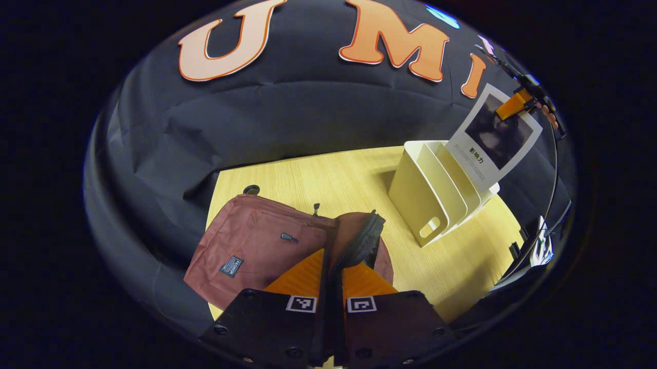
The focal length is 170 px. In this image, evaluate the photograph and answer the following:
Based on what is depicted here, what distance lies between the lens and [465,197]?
1.116ft

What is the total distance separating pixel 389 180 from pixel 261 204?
43.6cm

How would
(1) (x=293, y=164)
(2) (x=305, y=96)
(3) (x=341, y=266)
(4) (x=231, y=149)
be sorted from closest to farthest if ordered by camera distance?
(3) (x=341, y=266)
(2) (x=305, y=96)
(4) (x=231, y=149)
(1) (x=293, y=164)

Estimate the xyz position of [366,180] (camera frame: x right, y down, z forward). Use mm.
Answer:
(138, -33, 554)

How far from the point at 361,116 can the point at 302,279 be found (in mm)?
547

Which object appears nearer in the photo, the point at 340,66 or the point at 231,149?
the point at 340,66

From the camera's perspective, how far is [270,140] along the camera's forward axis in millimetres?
497

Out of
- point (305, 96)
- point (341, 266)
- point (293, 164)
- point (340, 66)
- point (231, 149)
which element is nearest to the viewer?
point (341, 266)

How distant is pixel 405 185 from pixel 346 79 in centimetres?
37.5

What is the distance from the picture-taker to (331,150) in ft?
2.04

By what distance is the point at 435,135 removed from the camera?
673 mm

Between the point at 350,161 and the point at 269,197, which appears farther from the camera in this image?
the point at 350,161

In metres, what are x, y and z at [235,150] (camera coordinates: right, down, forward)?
(-0.311, -0.148, 0.486)

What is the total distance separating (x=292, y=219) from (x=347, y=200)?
211 millimetres

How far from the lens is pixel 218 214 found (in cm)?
30.8

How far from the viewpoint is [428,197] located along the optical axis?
0.32 metres

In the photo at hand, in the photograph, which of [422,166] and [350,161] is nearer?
[422,166]

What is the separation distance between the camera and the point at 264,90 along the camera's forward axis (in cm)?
33.4

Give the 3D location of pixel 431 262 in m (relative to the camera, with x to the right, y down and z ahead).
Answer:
(0.290, 0.232, 0.342)

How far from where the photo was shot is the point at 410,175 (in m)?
0.38

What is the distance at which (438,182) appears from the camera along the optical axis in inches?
14.61

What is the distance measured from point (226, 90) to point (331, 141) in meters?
0.41

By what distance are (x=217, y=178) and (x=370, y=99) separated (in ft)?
2.09
